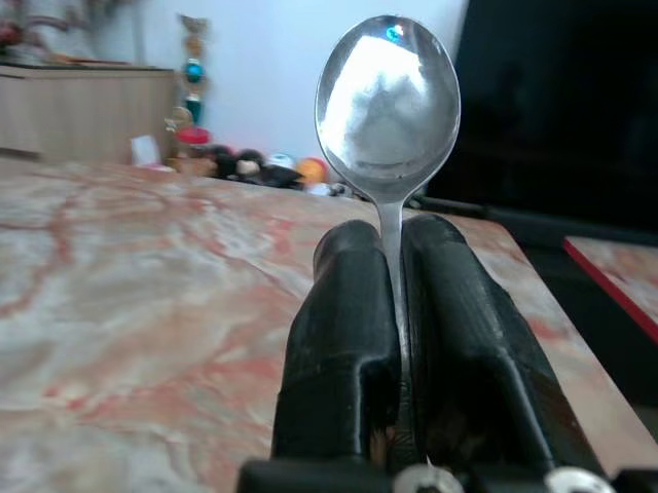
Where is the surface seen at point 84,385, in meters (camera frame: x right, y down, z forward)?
(-0.186, 0.109, 0.317)

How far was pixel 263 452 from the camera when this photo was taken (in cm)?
28.4

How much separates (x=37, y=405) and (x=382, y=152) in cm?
31.8

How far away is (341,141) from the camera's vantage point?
0.117 m

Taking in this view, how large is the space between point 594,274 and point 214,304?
0.625 meters

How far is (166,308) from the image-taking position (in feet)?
1.389

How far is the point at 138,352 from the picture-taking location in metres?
0.358

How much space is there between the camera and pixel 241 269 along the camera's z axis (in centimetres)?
52.0

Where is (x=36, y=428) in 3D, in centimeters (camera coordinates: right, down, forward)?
(-19.5, 12.4, 27.7)

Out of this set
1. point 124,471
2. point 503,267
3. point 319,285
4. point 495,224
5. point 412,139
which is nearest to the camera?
point 319,285

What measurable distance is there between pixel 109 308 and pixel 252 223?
0.291 m

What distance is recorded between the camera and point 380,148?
0.115m

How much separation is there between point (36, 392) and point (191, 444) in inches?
4.98

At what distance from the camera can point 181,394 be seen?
0.321 metres

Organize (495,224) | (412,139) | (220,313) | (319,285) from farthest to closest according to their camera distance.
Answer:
(495,224) > (220,313) > (412,139) > (319,285)

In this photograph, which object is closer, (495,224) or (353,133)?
(353,133)

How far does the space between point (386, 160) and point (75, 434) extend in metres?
0.289

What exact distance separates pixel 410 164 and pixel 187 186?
0.778 m

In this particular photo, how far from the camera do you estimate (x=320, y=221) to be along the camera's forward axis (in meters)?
0.726

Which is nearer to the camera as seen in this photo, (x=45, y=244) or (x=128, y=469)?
(x=128, y=469)

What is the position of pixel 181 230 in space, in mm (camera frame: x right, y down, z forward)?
(-214, -18, 605)

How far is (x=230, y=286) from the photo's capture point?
1.577 feet

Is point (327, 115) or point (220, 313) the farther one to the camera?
point (220, 313)
